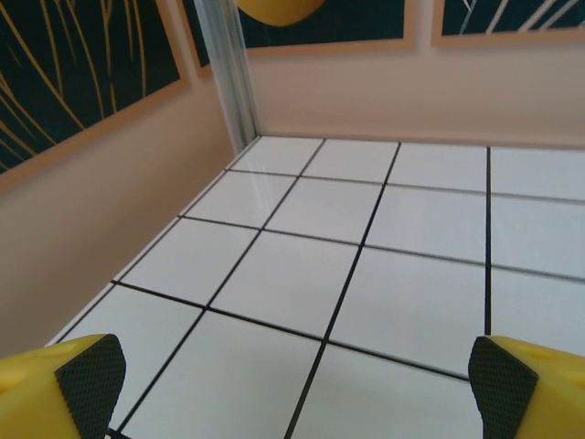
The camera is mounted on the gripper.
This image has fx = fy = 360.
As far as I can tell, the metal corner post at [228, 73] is 19.9 inches from the camera.
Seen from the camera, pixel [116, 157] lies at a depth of 14.4 inches.
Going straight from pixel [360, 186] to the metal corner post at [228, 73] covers 10.2 inches.
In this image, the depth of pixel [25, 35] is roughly 11.2 inches.
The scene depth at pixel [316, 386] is 8.7 inches.
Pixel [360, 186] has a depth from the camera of 15.4 inches.
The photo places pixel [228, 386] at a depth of 9.1 inches.
